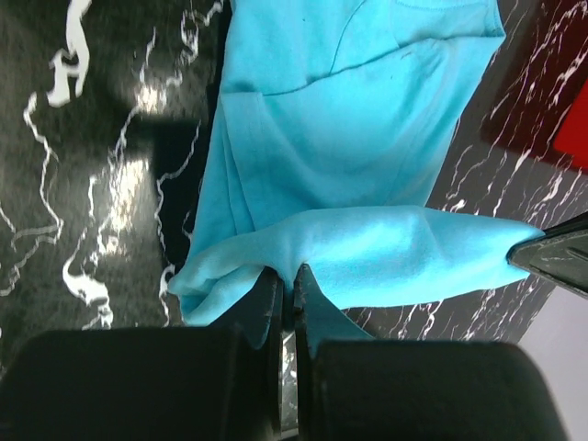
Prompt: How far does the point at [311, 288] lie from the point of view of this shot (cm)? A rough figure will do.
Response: About 11 cm

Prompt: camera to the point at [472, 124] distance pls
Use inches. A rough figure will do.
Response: About 13 in

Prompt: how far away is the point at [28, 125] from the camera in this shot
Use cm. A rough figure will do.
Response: About 16 cm

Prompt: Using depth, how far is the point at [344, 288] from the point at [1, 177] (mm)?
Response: About 167 mm

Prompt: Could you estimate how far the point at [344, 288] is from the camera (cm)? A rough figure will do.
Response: About 17 cm

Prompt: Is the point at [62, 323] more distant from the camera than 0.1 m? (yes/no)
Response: Yes

